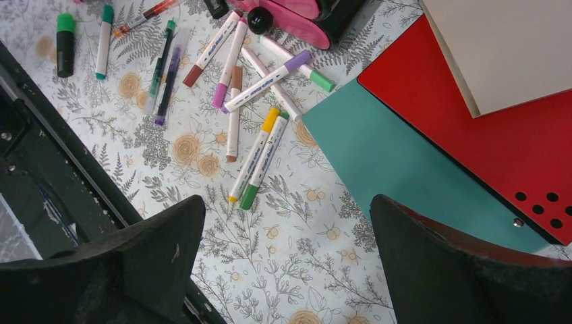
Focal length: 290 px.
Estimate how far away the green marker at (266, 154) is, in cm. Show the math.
Actual span ≈ 12.4 cm
Endpoints: (244, 208), (285, 112)
Apparent span = √((285 - 244)² + (208 - 112)²) = 104 px
Depth = focal length · actual span / apparent span = 290 · 12.4 / 104 = 34.6 cm
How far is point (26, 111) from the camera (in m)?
0.482
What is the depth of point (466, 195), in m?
0.274
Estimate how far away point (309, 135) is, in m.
0.340
